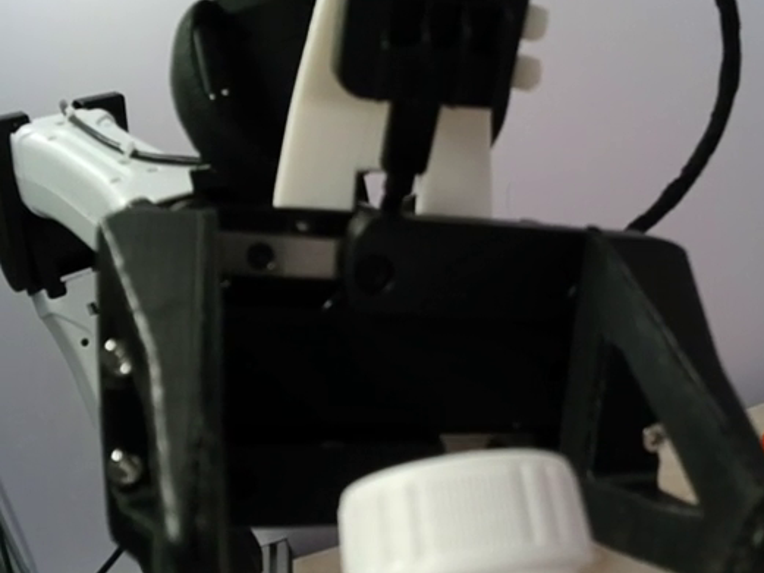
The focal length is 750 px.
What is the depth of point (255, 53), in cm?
20.3
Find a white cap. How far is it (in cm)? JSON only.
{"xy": [474, 513], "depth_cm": 7.6}
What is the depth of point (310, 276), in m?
0.152
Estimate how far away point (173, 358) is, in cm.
9.7
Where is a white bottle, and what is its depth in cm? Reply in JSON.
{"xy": [467, 547], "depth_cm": 7.4}
